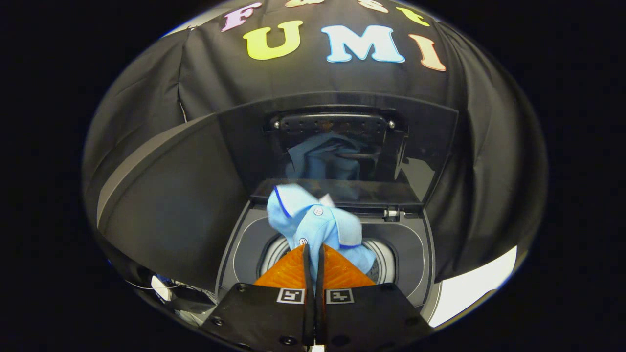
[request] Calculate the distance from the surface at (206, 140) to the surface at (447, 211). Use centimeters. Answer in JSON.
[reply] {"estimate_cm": 94.9}
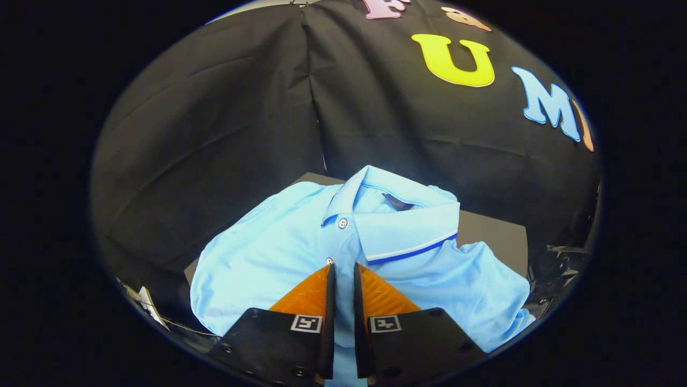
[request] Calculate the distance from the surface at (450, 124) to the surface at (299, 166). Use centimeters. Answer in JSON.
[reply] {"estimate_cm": 70.5}
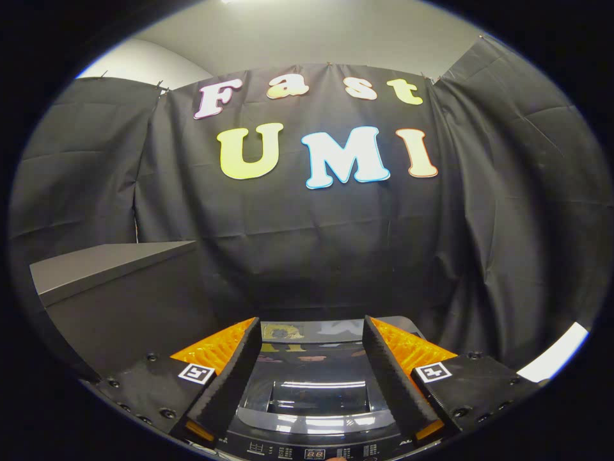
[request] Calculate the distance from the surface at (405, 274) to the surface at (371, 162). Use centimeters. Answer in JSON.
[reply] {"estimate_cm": 57.3}
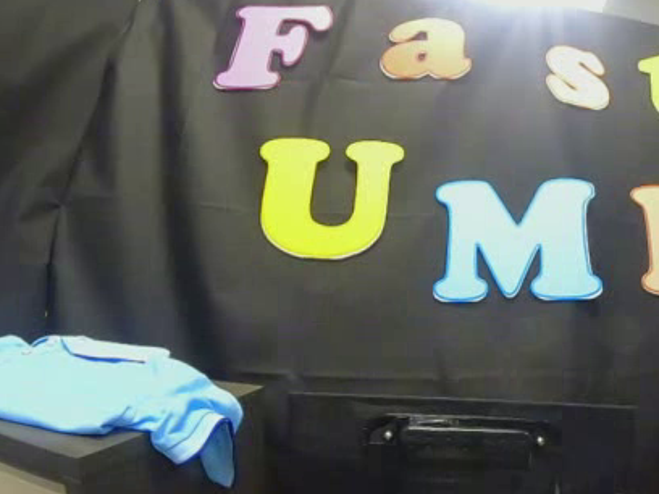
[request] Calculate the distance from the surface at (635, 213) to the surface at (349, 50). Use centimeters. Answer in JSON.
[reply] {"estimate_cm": 84.0}
